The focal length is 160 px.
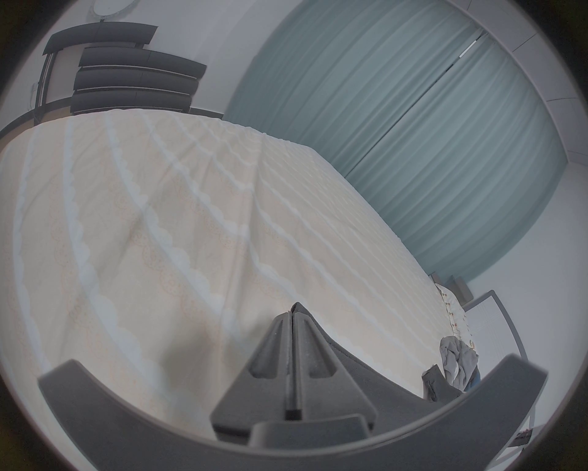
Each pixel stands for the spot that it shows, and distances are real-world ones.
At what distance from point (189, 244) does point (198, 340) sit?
0.091 meters

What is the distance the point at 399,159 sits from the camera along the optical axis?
1.061 meters

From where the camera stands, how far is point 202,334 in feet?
0.343

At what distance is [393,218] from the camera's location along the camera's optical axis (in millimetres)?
1255

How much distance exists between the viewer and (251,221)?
0.722 feet

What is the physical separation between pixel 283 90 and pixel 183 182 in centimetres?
171.5

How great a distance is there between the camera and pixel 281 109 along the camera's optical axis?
1.316m

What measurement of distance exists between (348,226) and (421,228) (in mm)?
1214

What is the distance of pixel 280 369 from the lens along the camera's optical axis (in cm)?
4.9

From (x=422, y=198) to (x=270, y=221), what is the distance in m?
1.427

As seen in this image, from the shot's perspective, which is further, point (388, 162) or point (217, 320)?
point (388, 162)

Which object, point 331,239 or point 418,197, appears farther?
point 418,197

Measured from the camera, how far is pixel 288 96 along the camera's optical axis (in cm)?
123.5

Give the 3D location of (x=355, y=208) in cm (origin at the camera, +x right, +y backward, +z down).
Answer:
(27.3, -66.9, -12.0)

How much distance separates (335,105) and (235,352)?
1.630 meters

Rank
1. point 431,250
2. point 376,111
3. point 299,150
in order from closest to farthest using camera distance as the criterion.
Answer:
1. point 299,150
2. point 376,111
3. point 431,250

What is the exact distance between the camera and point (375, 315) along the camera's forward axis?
260 millimetres

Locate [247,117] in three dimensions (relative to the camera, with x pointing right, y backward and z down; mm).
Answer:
(-530, -1537, -1362)

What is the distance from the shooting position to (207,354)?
9.7 centimetres

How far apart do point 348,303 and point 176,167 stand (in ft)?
1.111

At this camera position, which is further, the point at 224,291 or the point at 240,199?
the point at 240,199

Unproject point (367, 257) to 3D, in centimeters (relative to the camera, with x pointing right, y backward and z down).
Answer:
(19.5, -39.7, 5.8)

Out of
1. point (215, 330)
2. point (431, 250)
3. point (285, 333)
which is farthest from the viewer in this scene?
point (431, 250)
